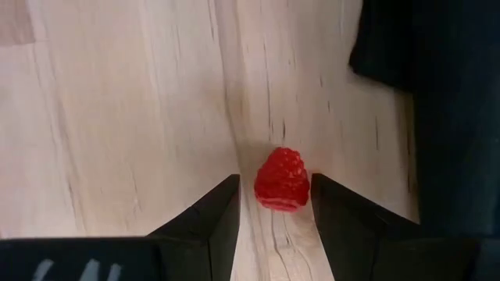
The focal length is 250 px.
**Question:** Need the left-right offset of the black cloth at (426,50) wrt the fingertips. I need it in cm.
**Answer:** 5.1 centimetres right.

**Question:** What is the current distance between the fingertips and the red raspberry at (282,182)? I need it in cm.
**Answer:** 0.4 centimetres.

